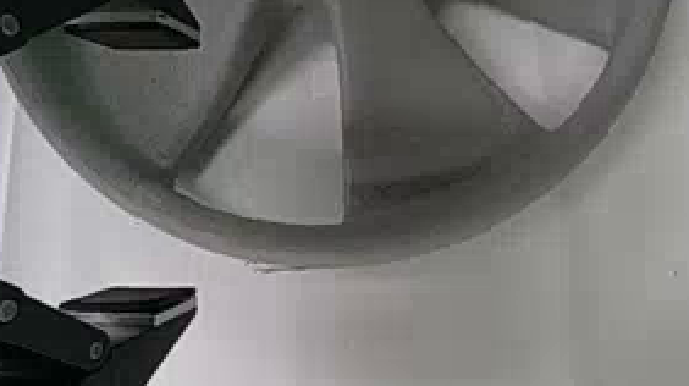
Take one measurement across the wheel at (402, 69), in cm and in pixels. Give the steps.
Actual size ≈ 25.0 cm
Edges: (3, 69), (643, 69)
Size in pixels = 643 - 3 = 640 px
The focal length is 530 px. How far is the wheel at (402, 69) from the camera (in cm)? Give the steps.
Distance = focal length · actual size / size in pixels = 530 · 25.0 / 640 = 20.7 cm
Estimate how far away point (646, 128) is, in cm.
24.7
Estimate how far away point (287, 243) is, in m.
0.192
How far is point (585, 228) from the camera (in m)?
0.238
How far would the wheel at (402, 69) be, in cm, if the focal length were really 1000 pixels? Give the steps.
Distance = focal length · actual size / size in pixels = 1000 · 25.0 / 640 = 39.1 cm
